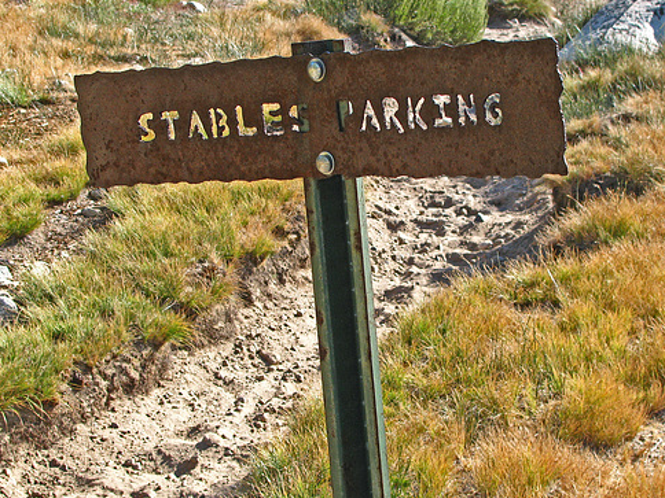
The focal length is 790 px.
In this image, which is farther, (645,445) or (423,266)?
(423,266)

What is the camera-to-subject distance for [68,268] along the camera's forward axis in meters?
4.17

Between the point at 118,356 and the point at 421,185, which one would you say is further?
the point at 421,185

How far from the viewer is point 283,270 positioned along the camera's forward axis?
15.7 feet

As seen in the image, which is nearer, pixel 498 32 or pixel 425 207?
pixel 425 207

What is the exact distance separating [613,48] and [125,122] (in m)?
7.64

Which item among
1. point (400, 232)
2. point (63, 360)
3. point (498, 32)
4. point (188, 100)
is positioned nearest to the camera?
point (188, 100)

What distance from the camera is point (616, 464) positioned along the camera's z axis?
2695mm

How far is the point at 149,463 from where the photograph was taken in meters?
3.43

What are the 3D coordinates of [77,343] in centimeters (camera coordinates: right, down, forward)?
(-117, 43, 361)

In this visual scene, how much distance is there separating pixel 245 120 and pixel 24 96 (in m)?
5.34

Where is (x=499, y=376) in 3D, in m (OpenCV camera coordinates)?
(0.68, 0.52, 3.26)

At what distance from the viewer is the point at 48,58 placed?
7.36 metres

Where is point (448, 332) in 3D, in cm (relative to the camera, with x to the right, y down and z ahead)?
(53, 38, 361)

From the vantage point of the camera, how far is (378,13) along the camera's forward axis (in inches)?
388

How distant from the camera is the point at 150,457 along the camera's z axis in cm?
345

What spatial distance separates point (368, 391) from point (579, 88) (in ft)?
20.7

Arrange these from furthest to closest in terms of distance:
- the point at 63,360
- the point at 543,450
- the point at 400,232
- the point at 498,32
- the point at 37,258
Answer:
the point at 498,32 → the point at 400,232 → the point at 37,258 → the point at 63,360 → the point at 543,450

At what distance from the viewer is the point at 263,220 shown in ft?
16.1

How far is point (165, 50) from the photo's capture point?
779cm

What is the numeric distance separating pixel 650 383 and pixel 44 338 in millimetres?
2593

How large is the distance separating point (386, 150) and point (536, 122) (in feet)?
0.99

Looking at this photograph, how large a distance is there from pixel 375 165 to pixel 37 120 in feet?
17.1
